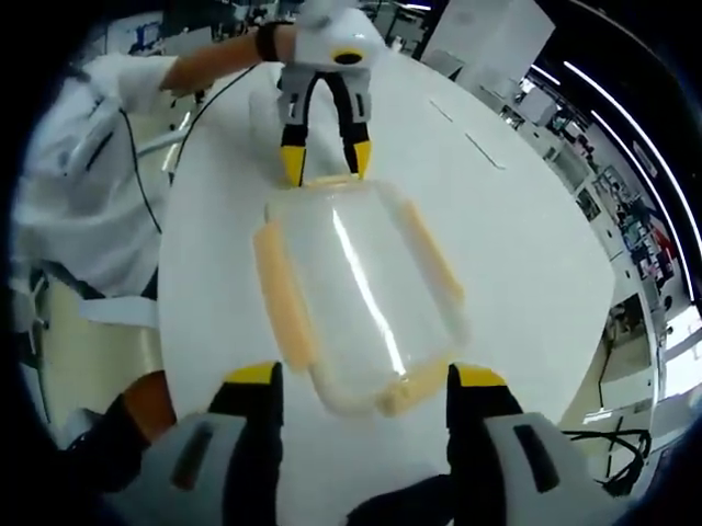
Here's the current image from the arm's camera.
The range from the camera to pixel (280, 163) is 9.3 inches.
The direct distance between pixel (280, 163) and pixel (312, 75) works out to 4.3 inches.
The difference in camera distance, pixel (392, 102) minus pixel (312, 75), is 10.6 inches.
From the lens, pixel (227, 309) is about 6.0 inches away.
From the viewpoint of this photo, pixel (429, 401) is 6.2 inches away.
The direct distance between pixel (305, 335) and pixel (429, 401) works out to 4.4 inches.
